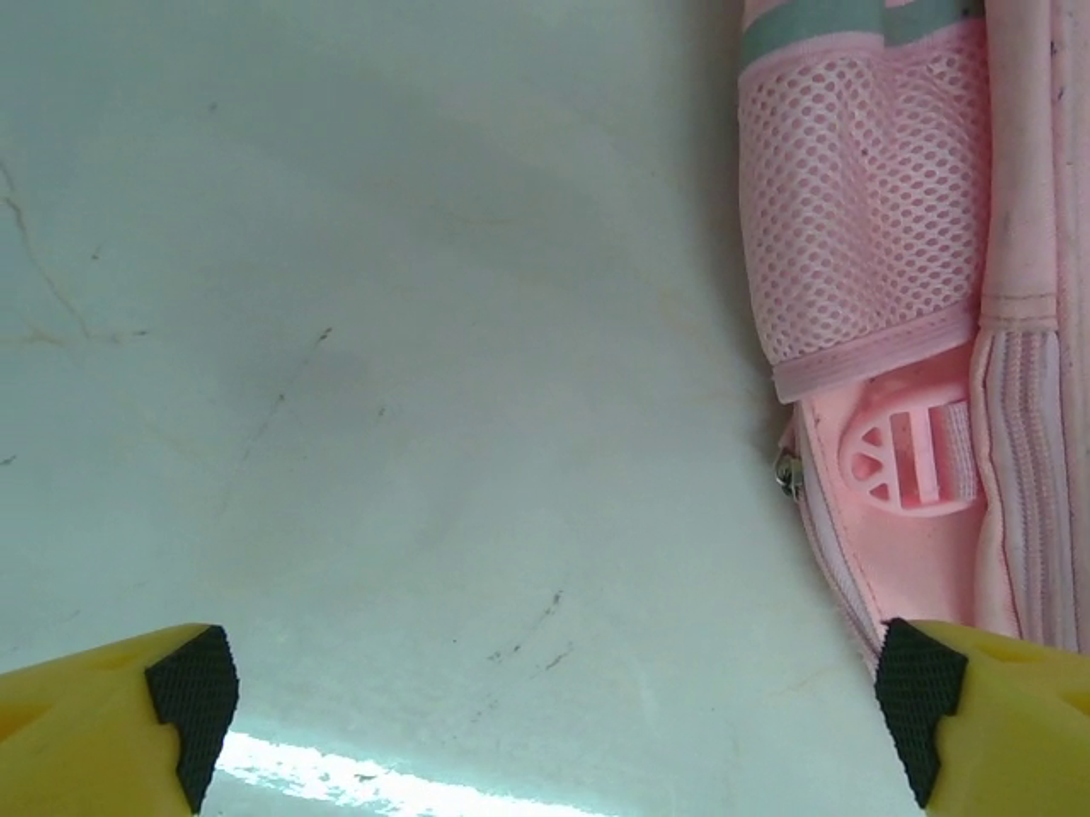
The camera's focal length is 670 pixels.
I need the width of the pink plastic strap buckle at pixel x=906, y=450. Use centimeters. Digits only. 3
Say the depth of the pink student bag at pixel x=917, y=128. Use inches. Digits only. 6
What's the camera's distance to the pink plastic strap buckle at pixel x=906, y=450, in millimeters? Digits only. 171
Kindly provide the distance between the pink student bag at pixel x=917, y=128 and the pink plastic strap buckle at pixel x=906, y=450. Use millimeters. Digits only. 78
